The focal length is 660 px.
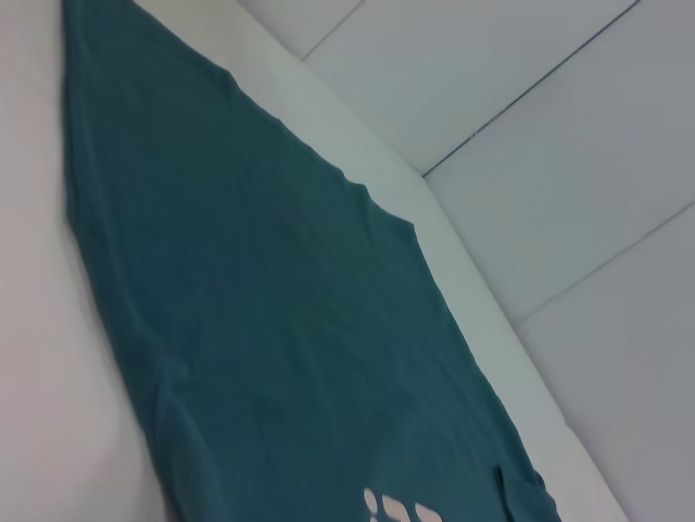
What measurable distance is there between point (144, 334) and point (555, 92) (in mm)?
1107

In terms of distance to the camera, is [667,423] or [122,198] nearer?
[122,198]

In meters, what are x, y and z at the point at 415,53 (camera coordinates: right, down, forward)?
(0.128, -0.363, 1.141)

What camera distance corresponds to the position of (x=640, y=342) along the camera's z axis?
39.01 inches

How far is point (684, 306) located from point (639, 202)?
0.189 m

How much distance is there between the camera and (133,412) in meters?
0.282

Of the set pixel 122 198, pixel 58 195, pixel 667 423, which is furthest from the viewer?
pixel 667 423

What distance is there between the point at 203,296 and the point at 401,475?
0.177 m

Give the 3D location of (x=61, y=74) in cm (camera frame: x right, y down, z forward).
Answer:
(-17.5, -12.0, 41.9)

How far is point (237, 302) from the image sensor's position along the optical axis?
0.405 m

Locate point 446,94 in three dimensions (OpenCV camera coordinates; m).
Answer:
(0.196, -0.316, 1.223)

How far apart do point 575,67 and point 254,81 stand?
0.721m

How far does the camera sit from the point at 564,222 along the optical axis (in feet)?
3.729

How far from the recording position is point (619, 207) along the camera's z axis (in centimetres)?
108.8

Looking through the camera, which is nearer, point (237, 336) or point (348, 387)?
point (237, 336)

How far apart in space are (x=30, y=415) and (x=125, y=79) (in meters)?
0.309

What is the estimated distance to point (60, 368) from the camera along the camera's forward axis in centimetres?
26.6

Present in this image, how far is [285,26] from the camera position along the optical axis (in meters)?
1.036

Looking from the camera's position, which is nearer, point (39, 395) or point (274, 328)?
point (39, 395)

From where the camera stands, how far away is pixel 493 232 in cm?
121.4

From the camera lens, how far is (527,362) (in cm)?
102.7

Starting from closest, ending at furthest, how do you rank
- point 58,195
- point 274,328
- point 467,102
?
point 58,195
point 274,328
point 467,102

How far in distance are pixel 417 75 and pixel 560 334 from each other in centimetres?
50.8
